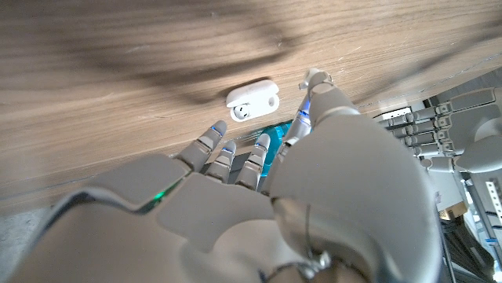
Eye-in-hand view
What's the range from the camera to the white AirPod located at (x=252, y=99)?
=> 19.7 cm
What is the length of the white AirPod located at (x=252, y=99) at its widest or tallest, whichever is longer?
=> 5.8 cm
